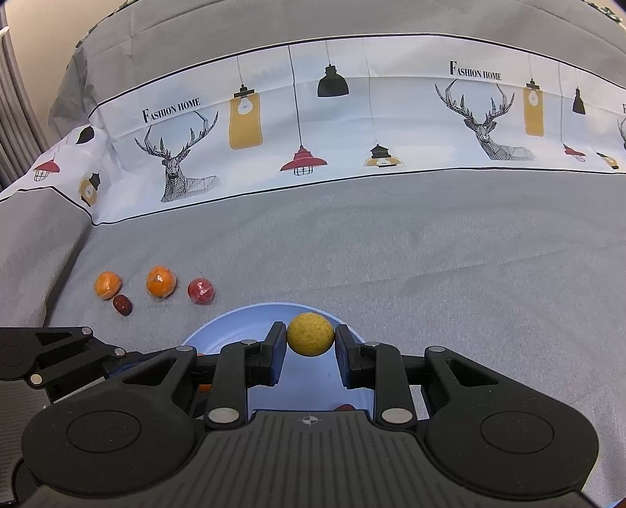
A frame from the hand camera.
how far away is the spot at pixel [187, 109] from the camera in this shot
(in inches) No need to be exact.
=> 19
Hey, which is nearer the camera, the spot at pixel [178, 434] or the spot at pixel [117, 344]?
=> spot at pixel [178, 434]
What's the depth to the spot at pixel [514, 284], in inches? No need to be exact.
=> 10
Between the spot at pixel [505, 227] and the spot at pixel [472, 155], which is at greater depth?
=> spot at pixel [472, 155]
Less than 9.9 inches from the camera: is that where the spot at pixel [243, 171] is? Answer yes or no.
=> no
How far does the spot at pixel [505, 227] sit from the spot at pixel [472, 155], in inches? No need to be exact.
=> 8
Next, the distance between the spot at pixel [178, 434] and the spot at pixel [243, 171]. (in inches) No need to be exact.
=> 20
